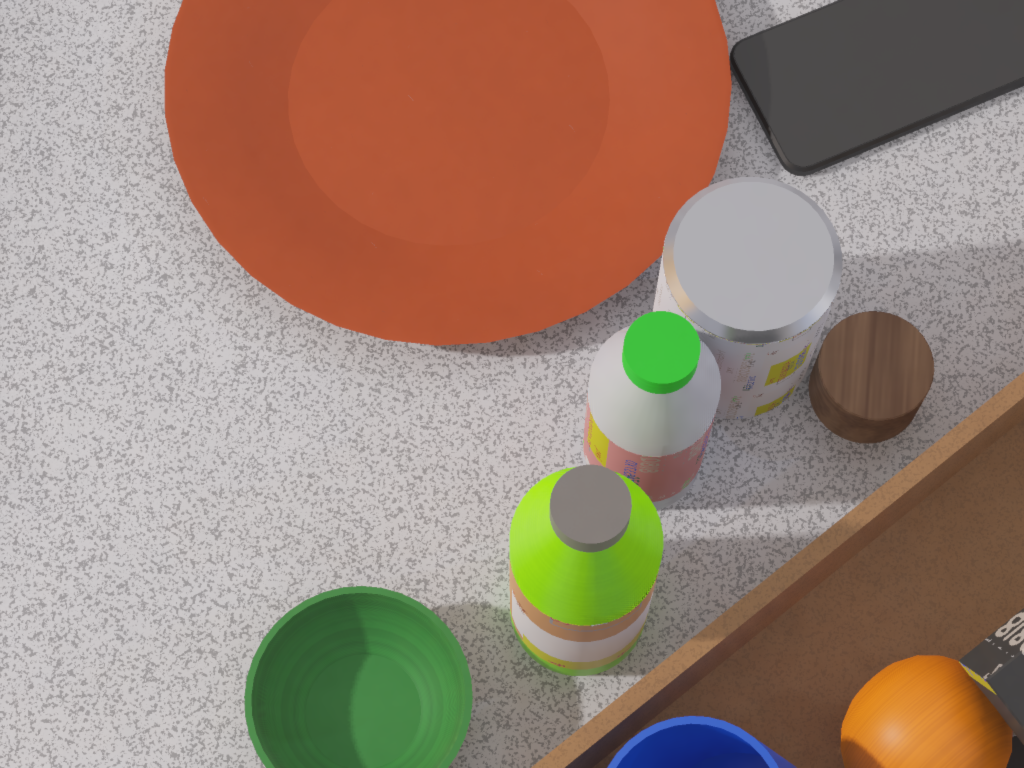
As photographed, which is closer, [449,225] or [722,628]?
[722,628]

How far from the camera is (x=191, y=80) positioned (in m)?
1.029

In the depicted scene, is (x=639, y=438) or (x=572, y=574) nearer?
(x=572, y=574)

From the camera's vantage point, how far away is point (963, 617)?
96.4cm

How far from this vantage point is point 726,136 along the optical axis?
1.041 metres

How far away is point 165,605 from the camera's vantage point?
970 millimetres

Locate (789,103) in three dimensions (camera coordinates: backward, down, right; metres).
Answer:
(-1.037, -0.132, 0.131)

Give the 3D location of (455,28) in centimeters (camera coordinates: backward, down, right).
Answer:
(-105.5, -17.0, -2.7)

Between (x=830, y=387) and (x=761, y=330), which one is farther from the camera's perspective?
(x=830, y=387)

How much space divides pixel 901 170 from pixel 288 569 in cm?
34.1

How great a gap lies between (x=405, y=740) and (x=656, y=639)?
4.65 inches

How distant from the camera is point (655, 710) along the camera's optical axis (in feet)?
3.051

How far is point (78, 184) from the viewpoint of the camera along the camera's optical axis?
3.392 feet

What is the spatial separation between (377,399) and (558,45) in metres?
0.195

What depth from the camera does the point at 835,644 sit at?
96.1cm

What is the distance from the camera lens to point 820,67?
3.423 ft

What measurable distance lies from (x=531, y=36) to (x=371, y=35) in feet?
0.251

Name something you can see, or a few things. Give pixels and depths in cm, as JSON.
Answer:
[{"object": "bowl", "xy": [358, 685], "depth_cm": 95.4}]
